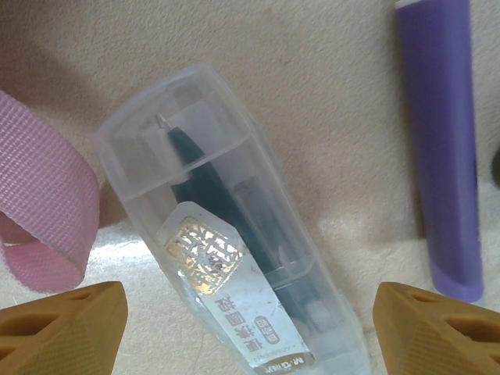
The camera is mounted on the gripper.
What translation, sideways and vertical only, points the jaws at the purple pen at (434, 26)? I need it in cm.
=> About 4.4 centimeters right and 7.6 centimeters up.
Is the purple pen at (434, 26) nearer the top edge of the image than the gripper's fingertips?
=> Yes.
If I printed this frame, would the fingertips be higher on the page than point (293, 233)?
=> No.
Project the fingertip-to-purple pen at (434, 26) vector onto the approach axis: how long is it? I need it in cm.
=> Something like 1.6 centimeters.
